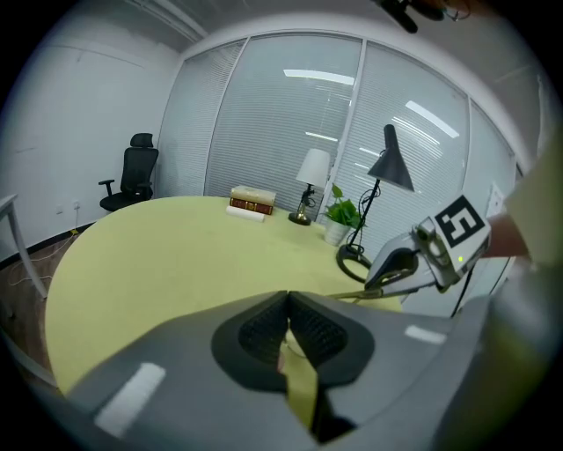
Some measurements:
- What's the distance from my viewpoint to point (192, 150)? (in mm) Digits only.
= 1143
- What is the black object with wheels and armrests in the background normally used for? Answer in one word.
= Sitting
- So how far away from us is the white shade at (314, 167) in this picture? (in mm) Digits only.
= 604
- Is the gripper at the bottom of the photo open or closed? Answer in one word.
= Closed
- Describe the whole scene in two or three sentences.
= A round yellow-green table stands in a room with white walls and glass panels covered by blinds. On the table are books, a lamp with a white shade, a potted green plant and a black desk lamp, and a black office chair is in the background. A gripper is in the foreground, and another device with a black and white square marker is on the right.
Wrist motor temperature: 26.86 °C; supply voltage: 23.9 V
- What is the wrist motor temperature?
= 26.86 °C
